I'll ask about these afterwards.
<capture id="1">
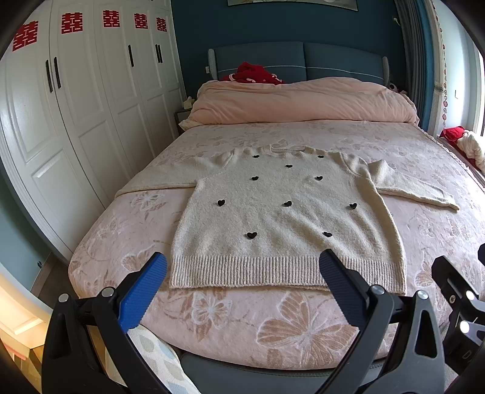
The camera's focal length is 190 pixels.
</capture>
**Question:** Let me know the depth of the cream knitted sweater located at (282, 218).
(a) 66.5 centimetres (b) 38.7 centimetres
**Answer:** (b) 38.7 centimetres

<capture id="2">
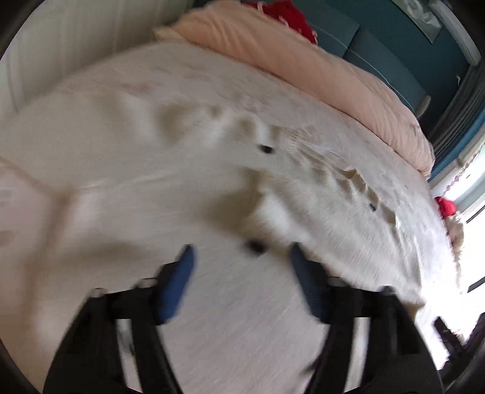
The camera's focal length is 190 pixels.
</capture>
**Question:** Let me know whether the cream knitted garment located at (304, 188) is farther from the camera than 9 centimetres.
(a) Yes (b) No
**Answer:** (a) Yes

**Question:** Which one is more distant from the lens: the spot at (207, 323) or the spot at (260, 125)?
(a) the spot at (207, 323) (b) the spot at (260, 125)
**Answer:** (b) the spot at (260, 125)

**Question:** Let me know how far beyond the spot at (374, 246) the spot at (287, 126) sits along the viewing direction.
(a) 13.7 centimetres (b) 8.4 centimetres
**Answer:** (b) 8.4 centimetres

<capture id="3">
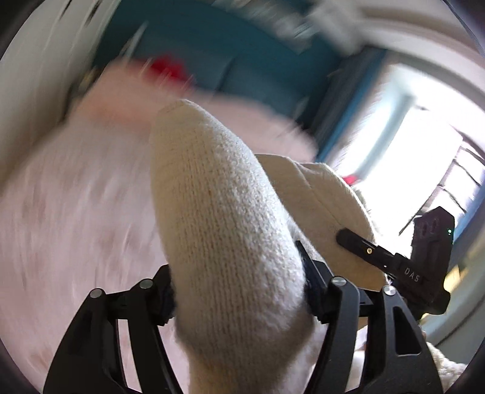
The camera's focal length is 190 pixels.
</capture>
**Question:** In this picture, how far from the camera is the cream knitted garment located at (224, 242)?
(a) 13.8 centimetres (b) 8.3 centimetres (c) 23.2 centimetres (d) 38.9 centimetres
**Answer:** (b) 8.3 centimetres

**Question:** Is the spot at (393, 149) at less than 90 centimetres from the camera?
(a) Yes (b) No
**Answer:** (b) No

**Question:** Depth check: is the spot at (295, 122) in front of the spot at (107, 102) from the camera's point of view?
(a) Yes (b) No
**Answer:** (b) No

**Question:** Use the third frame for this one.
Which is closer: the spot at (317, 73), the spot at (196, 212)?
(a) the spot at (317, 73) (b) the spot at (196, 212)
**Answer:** (b) the spot at (196, 212)

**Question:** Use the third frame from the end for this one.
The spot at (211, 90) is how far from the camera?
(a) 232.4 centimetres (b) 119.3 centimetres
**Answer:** (b) 119.3 centimetres

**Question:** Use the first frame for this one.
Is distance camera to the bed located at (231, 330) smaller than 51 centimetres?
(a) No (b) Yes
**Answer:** (b) Yes

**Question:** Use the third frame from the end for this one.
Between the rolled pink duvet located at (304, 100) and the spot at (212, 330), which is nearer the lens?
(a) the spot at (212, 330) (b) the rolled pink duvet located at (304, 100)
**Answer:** (a) the spot at (212, 330)

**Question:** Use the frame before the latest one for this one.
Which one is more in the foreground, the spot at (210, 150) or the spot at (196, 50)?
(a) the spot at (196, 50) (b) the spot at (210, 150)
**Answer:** (b) the spot at (210, 150)

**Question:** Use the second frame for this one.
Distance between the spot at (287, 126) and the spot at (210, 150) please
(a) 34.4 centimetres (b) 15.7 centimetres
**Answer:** (b) 15.7 centimetres

